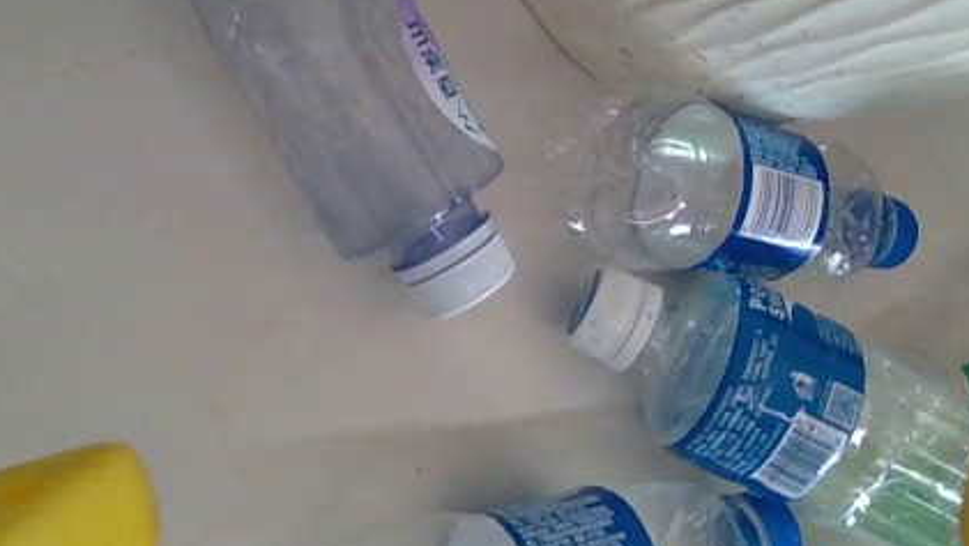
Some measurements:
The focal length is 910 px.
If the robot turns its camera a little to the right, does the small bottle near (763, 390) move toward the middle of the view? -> Yes
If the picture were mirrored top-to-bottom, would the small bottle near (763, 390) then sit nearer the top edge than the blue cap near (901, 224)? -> Yes
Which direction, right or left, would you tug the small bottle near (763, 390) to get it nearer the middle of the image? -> Left
